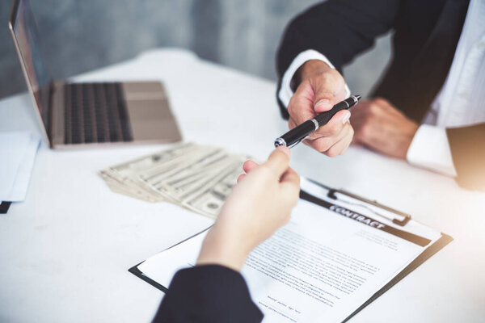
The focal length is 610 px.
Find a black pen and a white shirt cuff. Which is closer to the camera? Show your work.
Black pen: at (314, 123), depth ~ 73.4 cm
White shirt cuff: at (293, 69), depth ~ 96.8 cm
Comparison: 73.4 < 96.8
Answer: black pen
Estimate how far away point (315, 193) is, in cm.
83.5
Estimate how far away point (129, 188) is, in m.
0.835
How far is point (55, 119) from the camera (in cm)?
97.8
